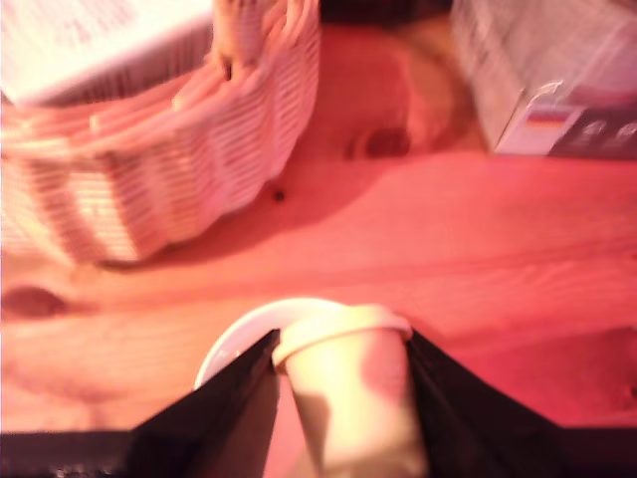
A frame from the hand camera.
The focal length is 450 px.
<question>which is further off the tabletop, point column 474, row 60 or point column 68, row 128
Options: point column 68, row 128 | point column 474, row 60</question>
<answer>point column 68, row 128</answer>
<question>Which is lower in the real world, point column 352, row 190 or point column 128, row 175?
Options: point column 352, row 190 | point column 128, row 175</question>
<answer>point column 352, row 190</answer>
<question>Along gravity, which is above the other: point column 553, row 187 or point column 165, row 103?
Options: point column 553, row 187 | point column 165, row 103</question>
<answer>point column 165, row 103</answer>
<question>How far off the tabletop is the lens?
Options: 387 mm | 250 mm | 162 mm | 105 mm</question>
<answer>250 mm</answer>
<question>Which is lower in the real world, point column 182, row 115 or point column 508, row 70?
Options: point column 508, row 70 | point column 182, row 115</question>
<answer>point column 508, row 70</answer>
